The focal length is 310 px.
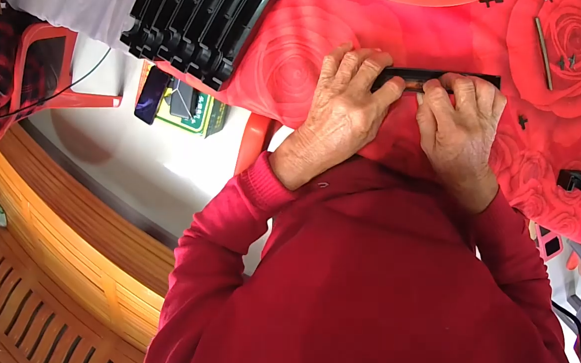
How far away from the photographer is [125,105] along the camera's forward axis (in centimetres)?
101.2

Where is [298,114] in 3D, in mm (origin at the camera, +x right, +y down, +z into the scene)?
(8, -77, 347)

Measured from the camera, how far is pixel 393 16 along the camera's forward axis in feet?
0.938

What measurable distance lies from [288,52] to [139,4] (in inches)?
8.24

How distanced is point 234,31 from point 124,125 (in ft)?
3.098

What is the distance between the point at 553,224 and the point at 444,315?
34.1 centimetres

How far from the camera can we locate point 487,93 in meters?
0.238

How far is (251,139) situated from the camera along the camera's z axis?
15.92 inches

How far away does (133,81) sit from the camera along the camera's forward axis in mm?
967

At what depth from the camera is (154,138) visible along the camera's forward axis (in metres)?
1.028

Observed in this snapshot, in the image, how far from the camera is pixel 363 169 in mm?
383

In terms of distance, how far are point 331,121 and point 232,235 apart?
166mm

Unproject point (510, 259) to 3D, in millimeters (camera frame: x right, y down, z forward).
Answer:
(251, 100, 282)

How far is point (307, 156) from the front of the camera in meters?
0.303

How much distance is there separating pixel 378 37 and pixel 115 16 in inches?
14.22

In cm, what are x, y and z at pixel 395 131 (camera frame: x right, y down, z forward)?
(12.0, -5.7, 33.4)

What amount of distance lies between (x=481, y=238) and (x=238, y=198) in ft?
0.905

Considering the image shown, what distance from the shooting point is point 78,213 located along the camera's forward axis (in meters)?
0.922
